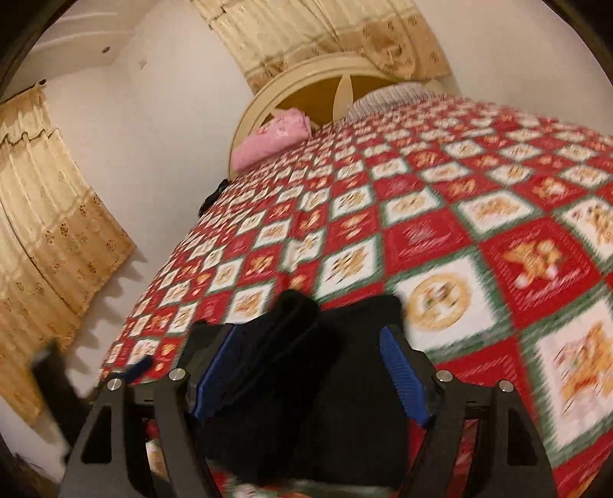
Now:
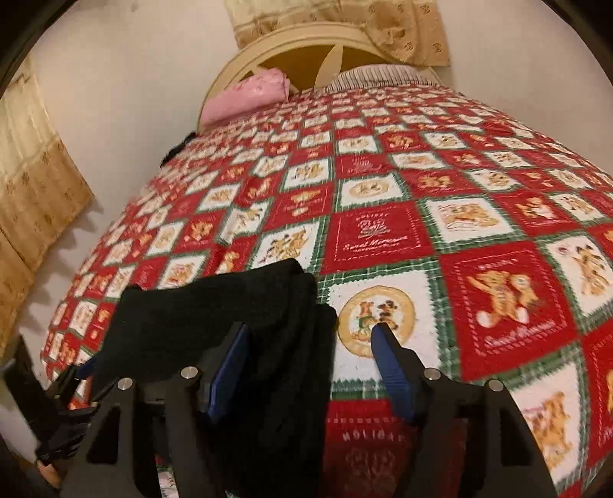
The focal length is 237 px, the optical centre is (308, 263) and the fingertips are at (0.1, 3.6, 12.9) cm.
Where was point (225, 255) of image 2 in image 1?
[291, 280]
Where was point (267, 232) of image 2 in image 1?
[328, 255]
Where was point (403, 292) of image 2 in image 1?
[454, 276]
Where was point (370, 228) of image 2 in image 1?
[417, 235]
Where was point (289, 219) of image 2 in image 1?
[345, 241]
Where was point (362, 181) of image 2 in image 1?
[401, 199]
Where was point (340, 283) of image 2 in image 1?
[402, 281]
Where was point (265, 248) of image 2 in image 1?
[330, 268]
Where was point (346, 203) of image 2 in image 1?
[392, 220]
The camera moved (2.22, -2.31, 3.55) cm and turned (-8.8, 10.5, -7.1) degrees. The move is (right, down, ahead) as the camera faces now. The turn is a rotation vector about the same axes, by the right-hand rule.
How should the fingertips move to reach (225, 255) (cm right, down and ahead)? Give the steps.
In image 1: (291, 280)
Lens distortion: too large to triangulate
Depth by eye ≈ 28.9 cm
Right of the camera ≈ -10.7 cm
Down from the camera ≈ -1.0 cm
From the fingertips = (right, down, depth) − fingertips = (-10.7, -1.0, 28.9) − (0.1, 3.6, 12.9) = (-10.8, -4.6, 16.0) cm
Between the fingers? no
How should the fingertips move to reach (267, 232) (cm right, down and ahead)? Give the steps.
In image 1: (328, 255)
Lens distortion: small
Without the rotation = (328, 255) rotated by (8.8, -10.5, 7.1) degrees = (288, 218)
Parallax in x = 288 − 267 = 21 px
Pixels from centre = 288 − 308 = -20 px
Depth = (focal length × move right − pixels from centre × move ahead) / parallax = (237 × 2.22 − (-20) × 3.55) / 21 = (526.14 − (-71)) / 21 = 597.14 / 21 = 28.4 cm
Right of the camera = (x − centre x) × depth / focal length = (267 − 308) × 28.4 / 237 = -4.9 cm
Down from the camera = (y − centre y) × depth / focal length = (232 − 263) × 28.4 / 237 = -3.7 cm
From the fingertips = (right, down, depth) − fingertips = (-4.9, -3.7, 28.4) − (0.1, 3.6, 12.9) = (-5.0, -7.3, 15.5) cm
Between the fingers? no
